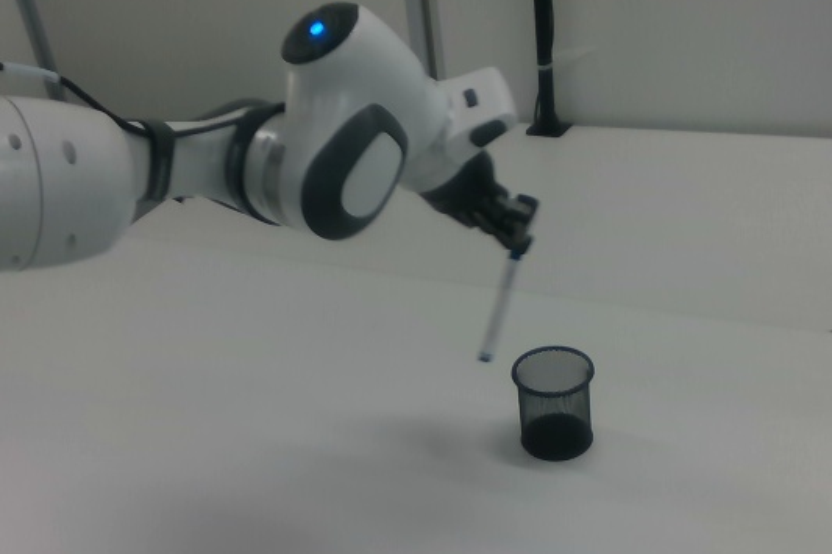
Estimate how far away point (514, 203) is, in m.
0.898
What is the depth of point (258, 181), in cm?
76.0
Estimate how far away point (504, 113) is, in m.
0.805
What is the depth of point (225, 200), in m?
0.807
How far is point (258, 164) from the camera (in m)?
0.757
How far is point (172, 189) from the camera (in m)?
0.763
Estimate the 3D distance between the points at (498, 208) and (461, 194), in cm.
4.9
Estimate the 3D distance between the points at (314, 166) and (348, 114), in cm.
4.9
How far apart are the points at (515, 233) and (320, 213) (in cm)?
26.6
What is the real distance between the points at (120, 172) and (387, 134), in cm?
22.8
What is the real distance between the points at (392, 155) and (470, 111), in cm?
10.1
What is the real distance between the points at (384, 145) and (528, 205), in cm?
20.2
